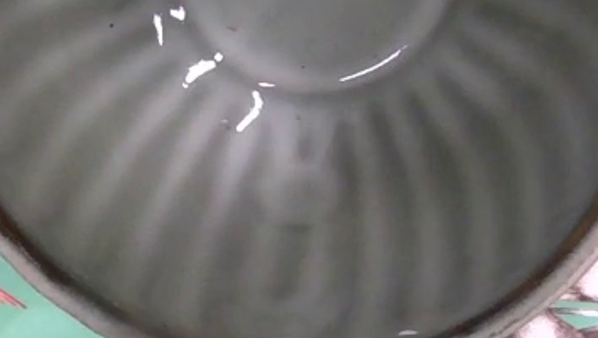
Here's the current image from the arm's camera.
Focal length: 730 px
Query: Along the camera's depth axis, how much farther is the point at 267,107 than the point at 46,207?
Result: Approx. 28 millimetres
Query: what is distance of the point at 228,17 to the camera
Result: Approx. 137 millimetres
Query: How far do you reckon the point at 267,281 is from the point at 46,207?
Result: Approx. 36 millimetres
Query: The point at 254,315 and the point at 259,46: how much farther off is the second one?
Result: Approx. 27 millimetres
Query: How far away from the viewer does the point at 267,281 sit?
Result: Approx. 117 millimetres
